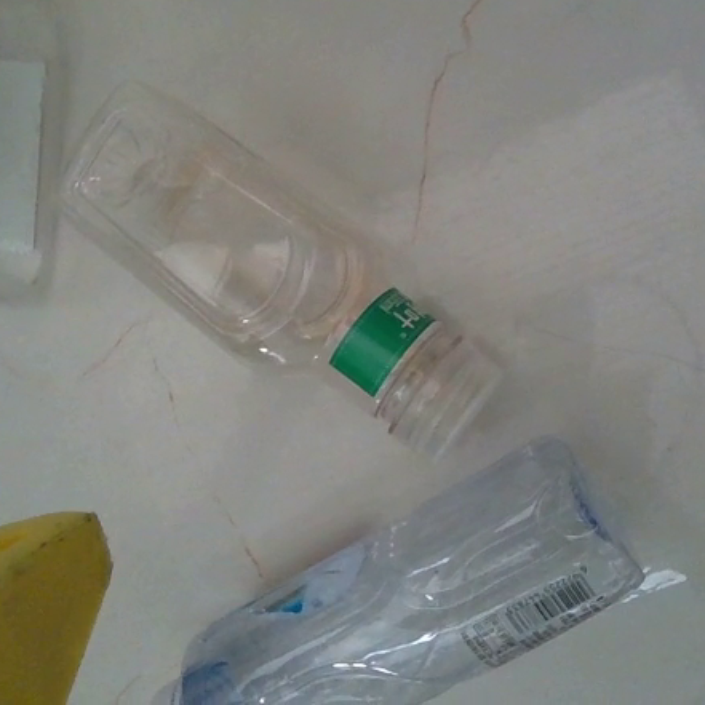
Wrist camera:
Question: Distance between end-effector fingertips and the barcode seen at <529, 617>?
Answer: 4.3 inches

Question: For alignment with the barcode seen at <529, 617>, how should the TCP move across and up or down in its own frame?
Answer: right 1.3 inches and down 3.4 inches

